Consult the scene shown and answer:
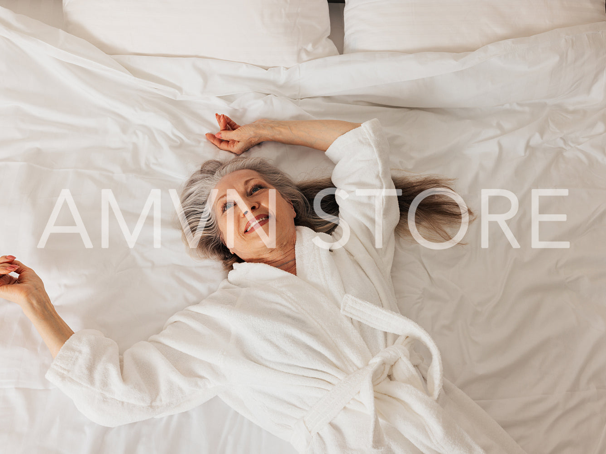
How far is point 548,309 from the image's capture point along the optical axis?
1177 millimetres

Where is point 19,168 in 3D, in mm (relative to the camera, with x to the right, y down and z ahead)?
(-796, -163, 1319)

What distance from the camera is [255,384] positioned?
1.07m

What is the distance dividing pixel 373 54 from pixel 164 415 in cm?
118

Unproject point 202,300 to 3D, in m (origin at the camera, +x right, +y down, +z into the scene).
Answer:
(-0.27, 0.20, 1.24)

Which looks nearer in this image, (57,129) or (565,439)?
(565,439)

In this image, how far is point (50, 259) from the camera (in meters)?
1.22

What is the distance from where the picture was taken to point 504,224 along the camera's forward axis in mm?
1307

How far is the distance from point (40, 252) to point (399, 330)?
939mm

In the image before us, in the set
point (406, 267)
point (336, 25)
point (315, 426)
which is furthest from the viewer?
point (336, 25)

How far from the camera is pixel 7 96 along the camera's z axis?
55.3 inches

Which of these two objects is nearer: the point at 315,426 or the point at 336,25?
the point at 315,426

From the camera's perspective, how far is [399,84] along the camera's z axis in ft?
4.71

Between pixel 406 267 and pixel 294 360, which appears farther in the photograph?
pixel 406 267

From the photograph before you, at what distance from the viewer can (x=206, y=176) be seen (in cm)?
133

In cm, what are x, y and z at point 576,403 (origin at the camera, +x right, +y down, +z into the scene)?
(63, 41, 106)

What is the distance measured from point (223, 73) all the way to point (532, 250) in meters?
1.06

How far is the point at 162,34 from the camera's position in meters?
1.47

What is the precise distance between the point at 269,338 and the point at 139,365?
31 cm

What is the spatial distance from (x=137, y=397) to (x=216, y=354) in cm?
19

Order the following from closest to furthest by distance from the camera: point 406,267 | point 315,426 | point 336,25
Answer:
point 315,426 → point 406,267 → point 336,25

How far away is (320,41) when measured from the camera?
156cm

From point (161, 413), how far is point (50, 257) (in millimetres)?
509
